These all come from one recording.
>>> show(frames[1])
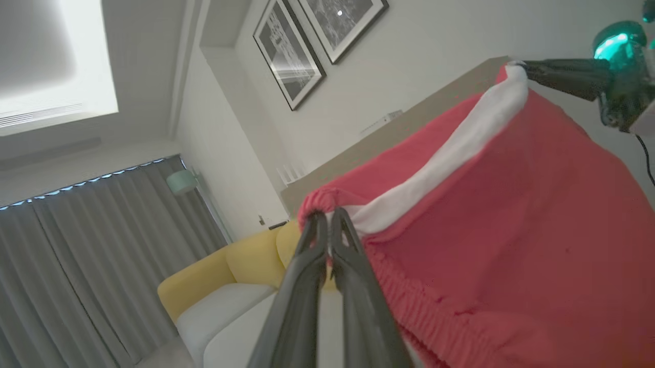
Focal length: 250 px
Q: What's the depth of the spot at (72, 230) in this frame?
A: Its depth is about 8.4 ft.
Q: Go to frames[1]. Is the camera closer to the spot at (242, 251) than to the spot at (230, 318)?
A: no
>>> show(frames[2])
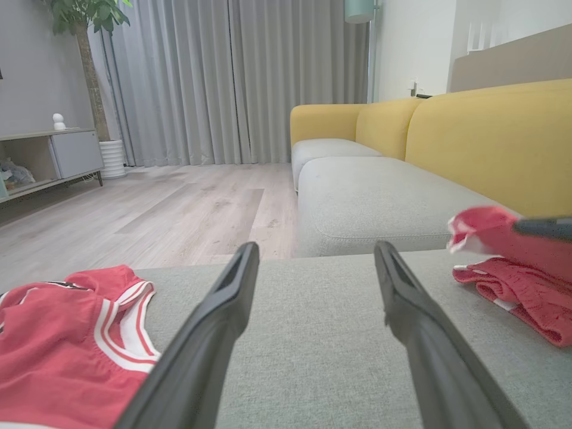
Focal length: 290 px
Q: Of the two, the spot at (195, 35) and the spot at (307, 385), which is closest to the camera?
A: Going with the spot at (307, 385).
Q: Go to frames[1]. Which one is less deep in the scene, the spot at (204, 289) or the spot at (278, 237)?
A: It looks like the spot at (278, 237) is nearer.
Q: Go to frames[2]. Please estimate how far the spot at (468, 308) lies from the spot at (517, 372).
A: They're about 0.3 ft apart.
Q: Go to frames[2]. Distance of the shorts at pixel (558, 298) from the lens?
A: About 0.7 ft.
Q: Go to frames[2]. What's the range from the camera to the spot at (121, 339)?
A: Estimated at 0.9 ft.
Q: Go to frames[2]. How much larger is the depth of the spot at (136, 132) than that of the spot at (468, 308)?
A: 10.9 ft.
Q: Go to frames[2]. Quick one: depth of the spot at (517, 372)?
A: Roughly 0.7 ft from the viewpoint.
